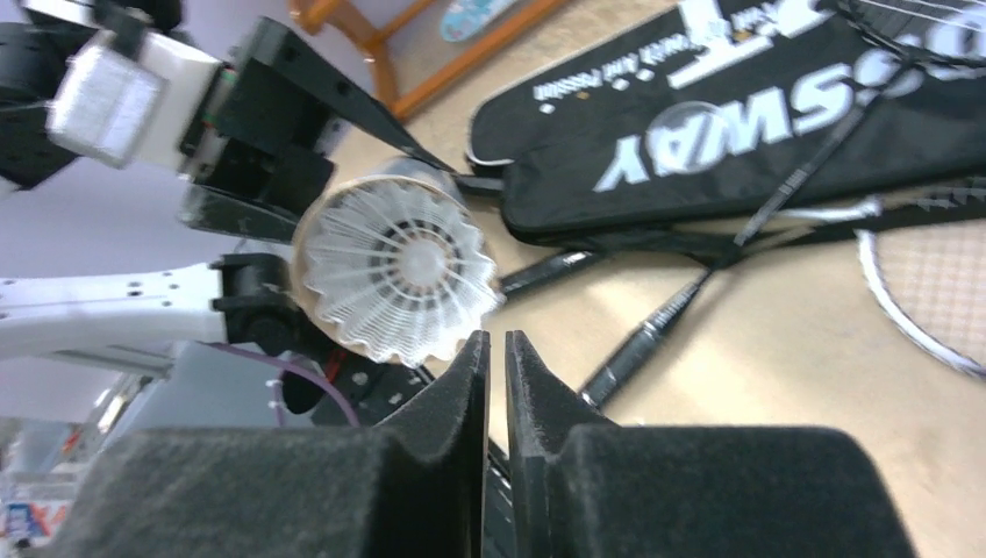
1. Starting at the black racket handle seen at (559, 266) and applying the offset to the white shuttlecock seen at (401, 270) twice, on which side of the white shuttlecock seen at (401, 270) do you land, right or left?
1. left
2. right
1. left
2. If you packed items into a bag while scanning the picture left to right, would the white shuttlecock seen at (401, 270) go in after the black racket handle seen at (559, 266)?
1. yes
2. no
2. no
